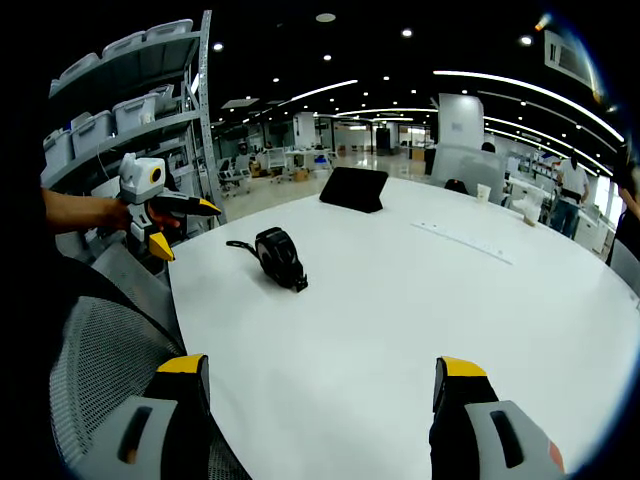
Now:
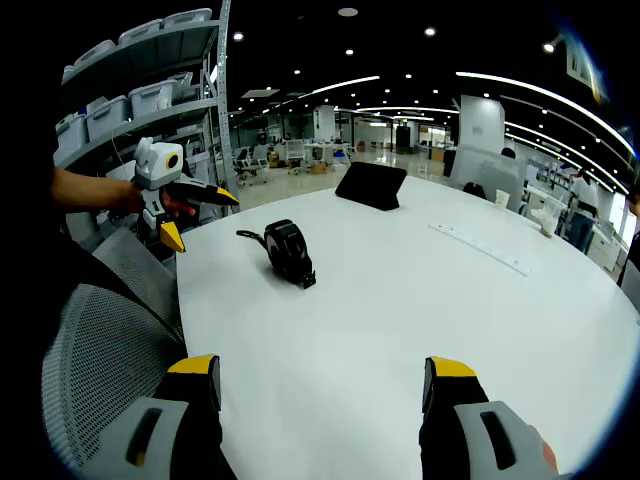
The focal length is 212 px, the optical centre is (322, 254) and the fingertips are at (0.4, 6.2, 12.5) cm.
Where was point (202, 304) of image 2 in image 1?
[199, 314]
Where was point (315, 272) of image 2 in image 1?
[306, 275]
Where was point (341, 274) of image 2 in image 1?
[332, 277]
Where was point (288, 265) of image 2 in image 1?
[280, 270]
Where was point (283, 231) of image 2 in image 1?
[274, 238]
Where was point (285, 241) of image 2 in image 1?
[276, 248]
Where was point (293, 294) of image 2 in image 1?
[286, 298]
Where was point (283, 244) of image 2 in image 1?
[274, 251]
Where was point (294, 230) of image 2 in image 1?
[284, 237]
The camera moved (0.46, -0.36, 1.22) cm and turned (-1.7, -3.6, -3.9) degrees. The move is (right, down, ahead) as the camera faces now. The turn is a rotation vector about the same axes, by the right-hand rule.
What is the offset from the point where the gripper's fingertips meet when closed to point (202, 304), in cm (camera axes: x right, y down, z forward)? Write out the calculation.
In image 1: (199, 314)
Lens distortion: too large to triangulate
Depth ~ 29.1 cm
Right of the camera ~ -19.0 cm
Down from the camera ~ 7.9 cm
Offset = (right, down, depth) - fingertips = (-19.0, 7.9, 29.1) - (0.4, 6.2, 12.5) = (-19.4, 1.7, 16.6) cm
Between the fingers? no
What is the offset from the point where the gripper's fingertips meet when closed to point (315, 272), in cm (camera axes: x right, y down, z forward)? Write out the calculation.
In image 1: (306, 275)
Lens distortion: small
Corrected for the turn = (306, 275) rotated by (1.7, 3.6, 3.9) degrees = (318, 268)
Parallax in y = 268 - 272 = -4 px, too small to triangulate
Depth ~ 32.9 cm
Right of the camera = (x - centre x) * depth / focal length = (315 - 322) * 32.9 / 212 = -1.1 cm
Down from the camera = (y - centre y) * depth / focal length = (272 - 254) * 32.9 / 212 = 2.8 cm
Offset = (right, down, depth) - fingertips = (-1.1, 2.8, 32.9) - (0.4, 6.2, 12.5) = (-1.5, -3.4, 20.4) cm
Between the fingers? no
